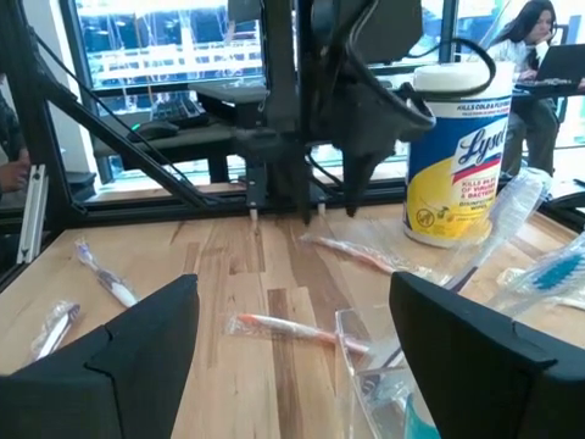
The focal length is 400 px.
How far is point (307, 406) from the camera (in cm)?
29.0
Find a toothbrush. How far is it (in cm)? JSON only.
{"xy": [561, 274], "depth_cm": 16.3}
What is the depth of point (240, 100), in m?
0.963
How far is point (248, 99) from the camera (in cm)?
95.6
